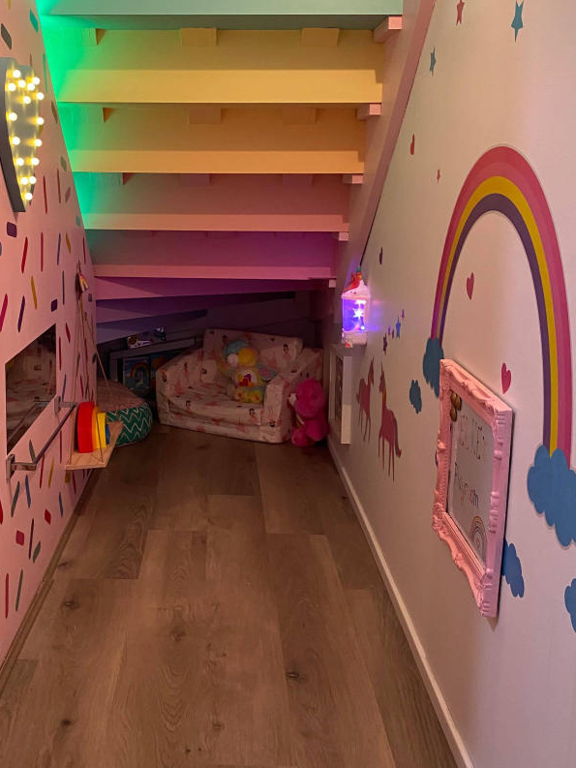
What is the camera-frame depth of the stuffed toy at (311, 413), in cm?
427.3
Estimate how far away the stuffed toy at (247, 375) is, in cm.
460.2
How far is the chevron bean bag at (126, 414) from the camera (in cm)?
433.2
